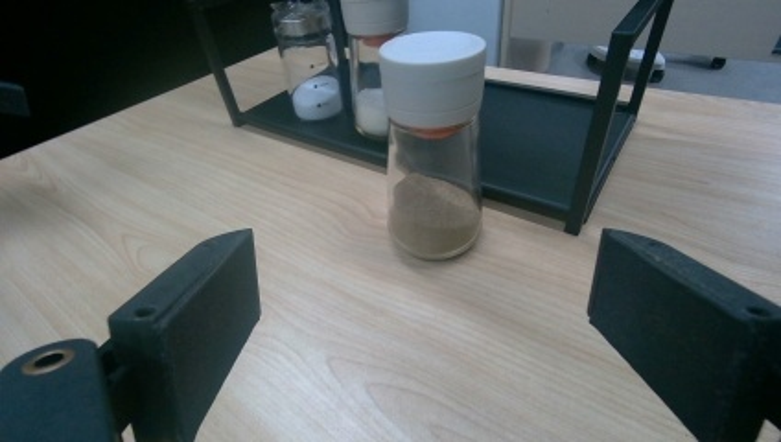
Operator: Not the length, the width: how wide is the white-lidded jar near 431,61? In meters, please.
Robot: 0.053
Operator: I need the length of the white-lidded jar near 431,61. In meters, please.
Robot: 0.142
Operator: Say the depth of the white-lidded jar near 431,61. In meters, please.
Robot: 0.197
